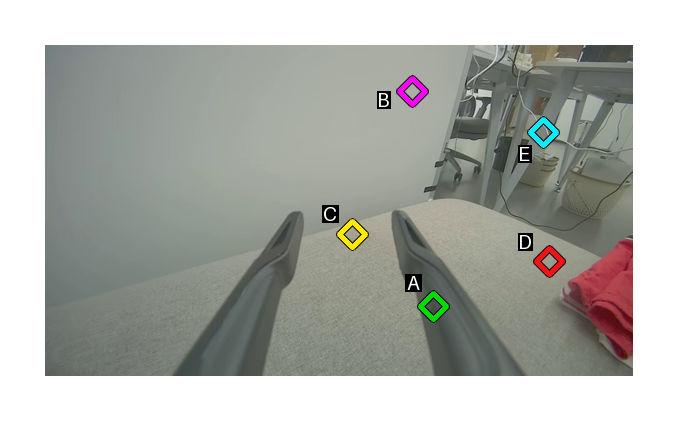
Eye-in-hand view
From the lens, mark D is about 34.3cm away.
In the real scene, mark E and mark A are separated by 120.7cm, point to point.
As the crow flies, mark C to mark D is 31.9cm.
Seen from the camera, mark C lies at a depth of 39.4cm.
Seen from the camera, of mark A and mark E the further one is mark E.
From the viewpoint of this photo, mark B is 58.9cm away.
